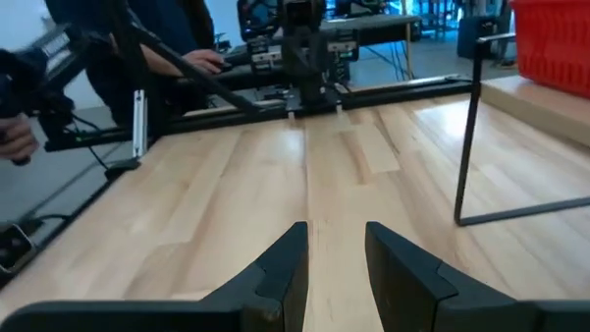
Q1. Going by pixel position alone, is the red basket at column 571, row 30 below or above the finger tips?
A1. above

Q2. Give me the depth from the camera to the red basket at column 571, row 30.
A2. 192 mm

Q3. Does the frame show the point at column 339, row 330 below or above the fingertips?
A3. below

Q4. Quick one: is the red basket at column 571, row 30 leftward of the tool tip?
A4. nope

